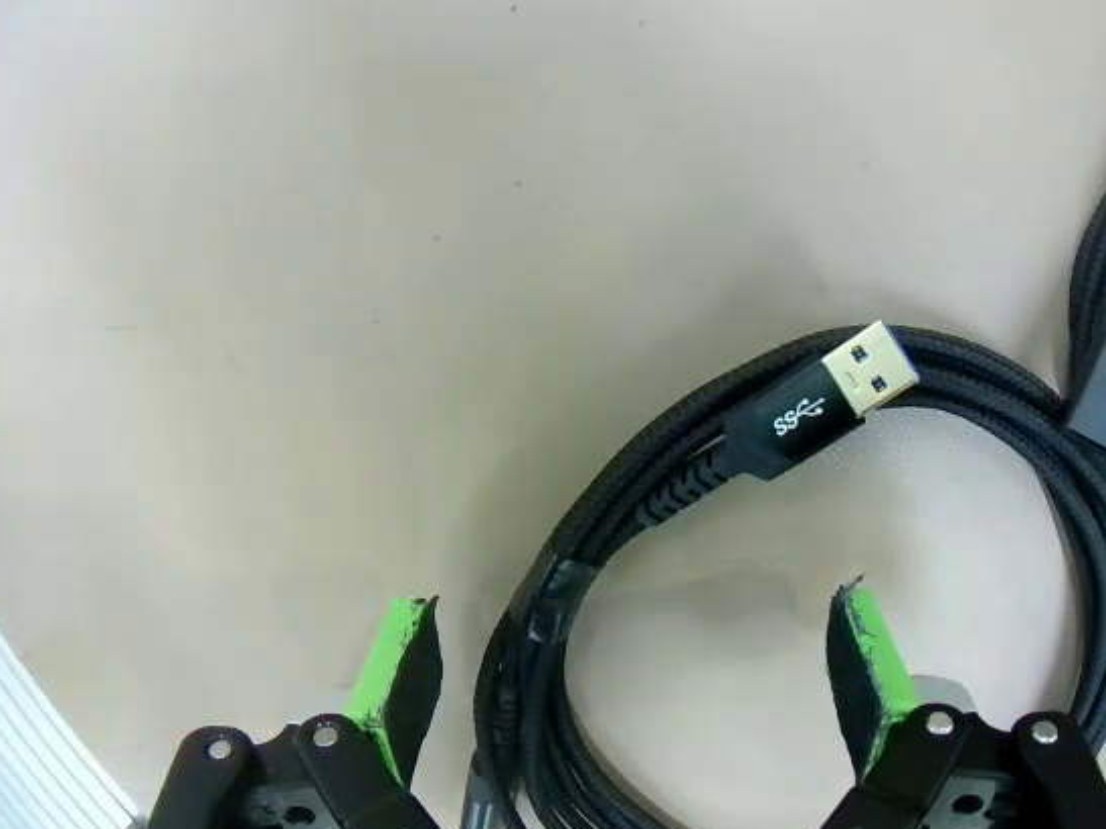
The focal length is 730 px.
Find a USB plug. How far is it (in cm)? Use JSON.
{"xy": [787, 423], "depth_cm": 12.6}
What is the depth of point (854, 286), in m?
0.142
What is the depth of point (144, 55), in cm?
13.6
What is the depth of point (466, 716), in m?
0.169
